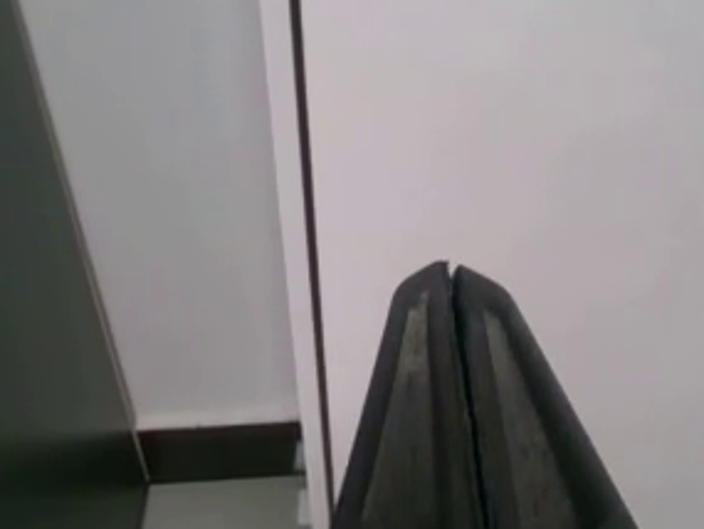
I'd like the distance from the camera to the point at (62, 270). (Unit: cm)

58.6 centimetres

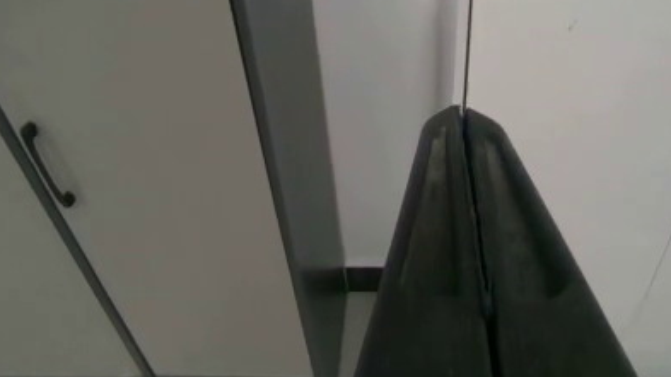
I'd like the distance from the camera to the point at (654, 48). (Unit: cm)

41.5 centimetres

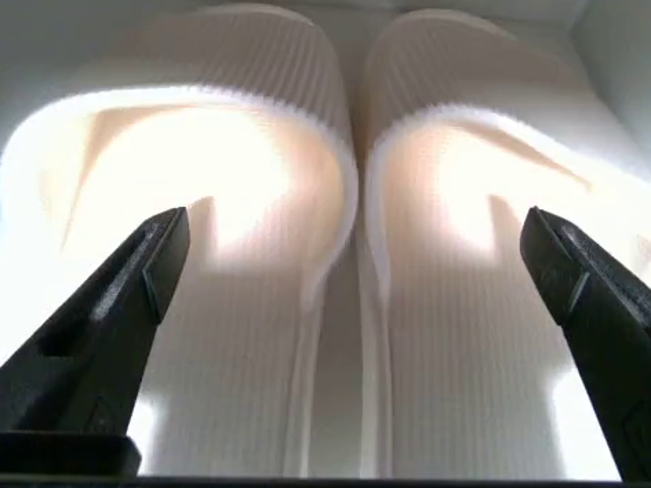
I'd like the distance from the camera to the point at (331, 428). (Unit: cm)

17.5 centimetres

